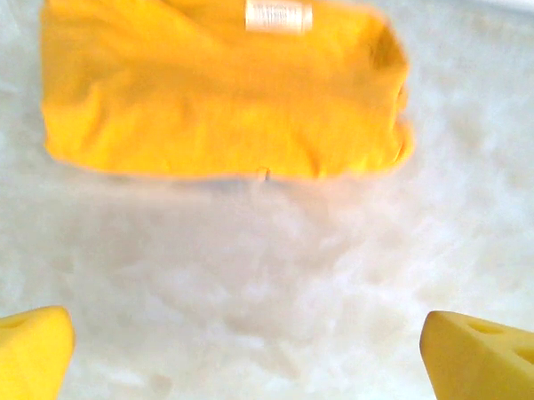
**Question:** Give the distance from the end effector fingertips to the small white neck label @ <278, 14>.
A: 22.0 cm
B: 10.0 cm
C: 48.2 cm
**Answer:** A: 22.0 cm

